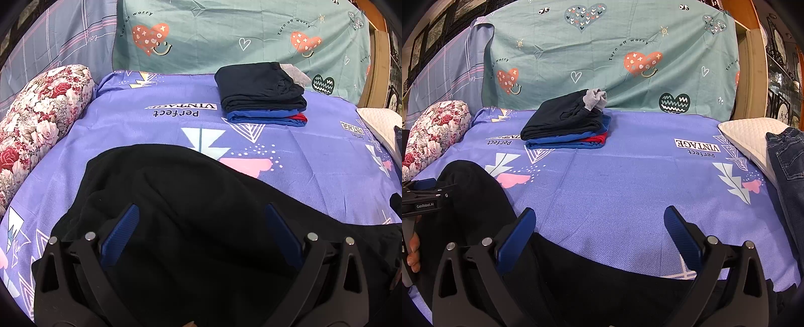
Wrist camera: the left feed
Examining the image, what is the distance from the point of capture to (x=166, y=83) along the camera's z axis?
461 mm

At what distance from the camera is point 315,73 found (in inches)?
18.02

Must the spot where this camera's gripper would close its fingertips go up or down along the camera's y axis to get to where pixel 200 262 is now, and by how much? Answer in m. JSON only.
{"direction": "down", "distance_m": 0.054}

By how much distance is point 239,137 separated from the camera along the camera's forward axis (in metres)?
0.30

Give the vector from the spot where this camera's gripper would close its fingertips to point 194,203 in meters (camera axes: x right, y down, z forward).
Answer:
(-0.006, 0.007, 0.016)

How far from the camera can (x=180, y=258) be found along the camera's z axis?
0.12 meters

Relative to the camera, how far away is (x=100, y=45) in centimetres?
36.1

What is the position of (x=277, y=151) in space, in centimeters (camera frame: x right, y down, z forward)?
(14.4, -1.6, 26.7)

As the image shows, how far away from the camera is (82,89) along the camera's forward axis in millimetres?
364

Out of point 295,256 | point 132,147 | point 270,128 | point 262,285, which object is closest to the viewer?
point 295,256

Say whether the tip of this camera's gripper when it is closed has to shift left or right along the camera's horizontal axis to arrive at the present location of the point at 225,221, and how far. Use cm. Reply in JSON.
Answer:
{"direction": "right", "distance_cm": 2.3}

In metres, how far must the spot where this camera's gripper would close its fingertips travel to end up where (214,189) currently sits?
0.03

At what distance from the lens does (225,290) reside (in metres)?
0.09

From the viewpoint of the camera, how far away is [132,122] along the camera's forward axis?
0.32 metres

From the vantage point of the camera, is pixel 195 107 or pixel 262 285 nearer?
pixel 262 285

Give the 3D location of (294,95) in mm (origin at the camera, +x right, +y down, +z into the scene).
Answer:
(208, -144, 278)

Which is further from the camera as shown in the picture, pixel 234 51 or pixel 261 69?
pixel 234 51

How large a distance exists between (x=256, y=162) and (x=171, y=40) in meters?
0.50

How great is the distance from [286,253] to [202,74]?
557mm

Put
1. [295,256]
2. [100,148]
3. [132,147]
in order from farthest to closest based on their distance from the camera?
[100,148], [132,147], [295,256]

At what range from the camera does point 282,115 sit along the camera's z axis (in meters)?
0.31

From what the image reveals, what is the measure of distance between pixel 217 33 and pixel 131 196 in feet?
1.80

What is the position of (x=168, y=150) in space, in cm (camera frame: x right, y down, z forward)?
(-4.0, -1.2, 18.5)

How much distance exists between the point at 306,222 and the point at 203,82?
0.47 m

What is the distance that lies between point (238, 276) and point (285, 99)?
330 millimetres

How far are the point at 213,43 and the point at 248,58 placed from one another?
0.14 meters

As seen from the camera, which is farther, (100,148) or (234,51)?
(234,51)
